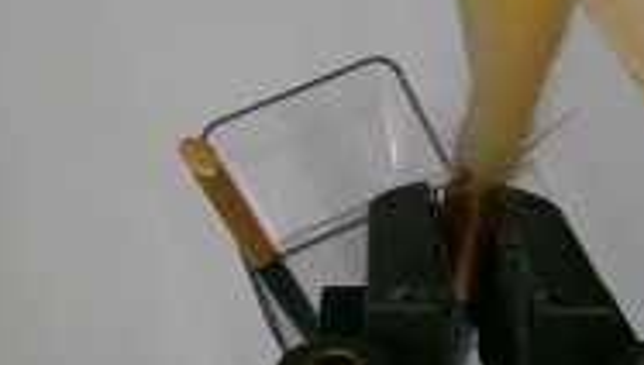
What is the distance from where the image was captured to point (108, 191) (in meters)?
0.328

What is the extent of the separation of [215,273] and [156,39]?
0.390 ft

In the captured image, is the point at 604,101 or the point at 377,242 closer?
the point at 377,242

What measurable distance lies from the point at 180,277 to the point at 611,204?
178mm

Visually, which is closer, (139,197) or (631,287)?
(631,287)

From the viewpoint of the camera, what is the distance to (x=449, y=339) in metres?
0.077

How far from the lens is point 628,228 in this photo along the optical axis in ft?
0.967

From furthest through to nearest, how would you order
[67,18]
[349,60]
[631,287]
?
[67,18], [349,60], [631,287]

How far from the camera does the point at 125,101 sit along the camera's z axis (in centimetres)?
34.5

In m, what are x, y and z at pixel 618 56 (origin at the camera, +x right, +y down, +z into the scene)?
(0.133, -0.056, 0.326)

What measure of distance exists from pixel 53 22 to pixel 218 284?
15.7 cm

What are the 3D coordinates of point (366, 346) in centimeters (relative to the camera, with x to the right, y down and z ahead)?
(0.5, 1.6, 7.4)

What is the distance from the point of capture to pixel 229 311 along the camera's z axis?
0.300m

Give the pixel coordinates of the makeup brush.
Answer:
(501, 18)

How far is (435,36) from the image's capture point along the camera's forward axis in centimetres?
33.9

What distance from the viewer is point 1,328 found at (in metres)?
0.309

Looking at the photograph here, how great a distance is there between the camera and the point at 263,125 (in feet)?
0.726

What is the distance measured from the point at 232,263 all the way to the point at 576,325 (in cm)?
24.4
